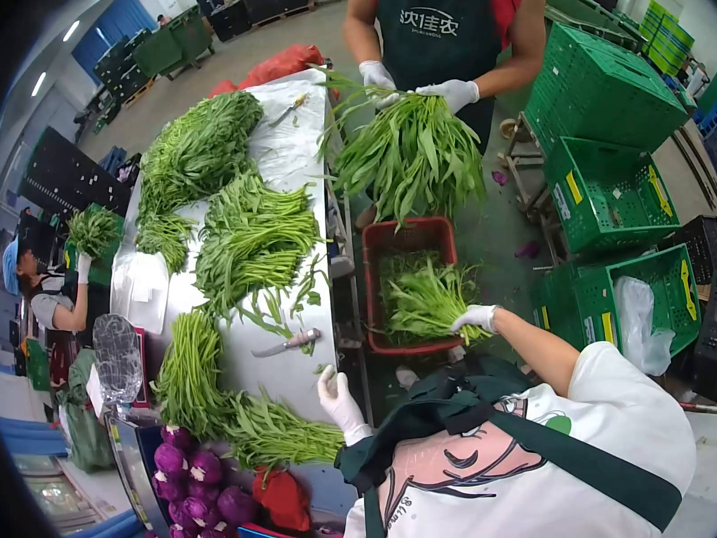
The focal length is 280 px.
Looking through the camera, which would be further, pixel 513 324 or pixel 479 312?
pixel 479 312

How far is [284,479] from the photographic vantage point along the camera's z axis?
542 mm

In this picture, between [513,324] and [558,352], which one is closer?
[558,352]

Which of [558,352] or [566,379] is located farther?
[558,352]

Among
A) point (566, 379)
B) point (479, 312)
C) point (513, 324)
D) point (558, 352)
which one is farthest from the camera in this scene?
point (479, 312)

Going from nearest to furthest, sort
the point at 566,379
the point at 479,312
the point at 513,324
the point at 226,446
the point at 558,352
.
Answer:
the point at 566,379 → the point at 558,352 → the point at 513,324 → the point at 479,312 → the point at 226,446

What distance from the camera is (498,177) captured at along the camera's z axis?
1528 mm

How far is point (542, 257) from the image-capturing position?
51.60 inches

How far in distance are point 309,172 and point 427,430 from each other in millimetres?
742

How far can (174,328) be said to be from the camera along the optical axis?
0.630 m

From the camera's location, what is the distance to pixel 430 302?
0.630m

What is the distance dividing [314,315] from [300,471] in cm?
42.6

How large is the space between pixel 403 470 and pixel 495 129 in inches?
77.46

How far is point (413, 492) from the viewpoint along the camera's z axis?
0.193m

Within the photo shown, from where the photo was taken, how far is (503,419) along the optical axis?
219 millimetres

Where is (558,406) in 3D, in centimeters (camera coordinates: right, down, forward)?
(18.8, 13.3, 18.7)

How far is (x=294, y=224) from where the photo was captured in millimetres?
702

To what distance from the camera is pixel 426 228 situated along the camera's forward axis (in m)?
1.268

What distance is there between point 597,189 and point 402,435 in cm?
127.8

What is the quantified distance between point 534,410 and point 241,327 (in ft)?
2.314

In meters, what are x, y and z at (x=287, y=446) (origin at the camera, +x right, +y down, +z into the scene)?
(-0.183, 0.421, 0.546)

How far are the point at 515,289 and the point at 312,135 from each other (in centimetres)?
125.5

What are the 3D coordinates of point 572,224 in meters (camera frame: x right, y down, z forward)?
(0.768, -0.167, 0.767)
